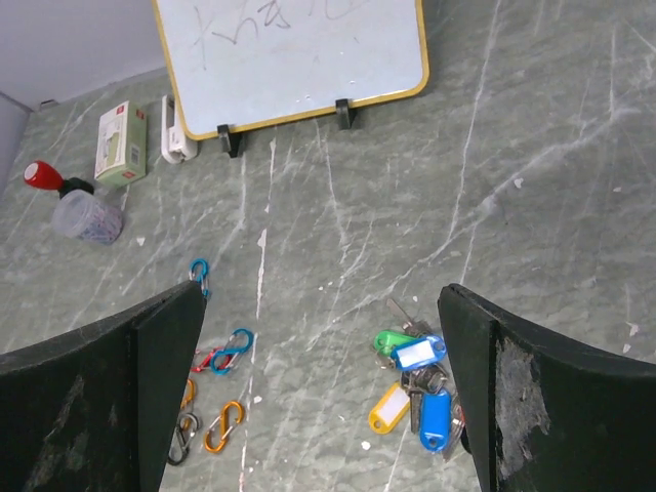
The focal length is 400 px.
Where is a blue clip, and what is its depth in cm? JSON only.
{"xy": [231, 349], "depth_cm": 40.7}
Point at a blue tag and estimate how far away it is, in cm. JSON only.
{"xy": [436, 405], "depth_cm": 32.3}
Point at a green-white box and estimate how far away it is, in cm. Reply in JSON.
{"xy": [121, 128], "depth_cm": 53.7}
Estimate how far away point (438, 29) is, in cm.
45.3
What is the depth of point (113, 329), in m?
0.098
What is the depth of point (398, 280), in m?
0.374
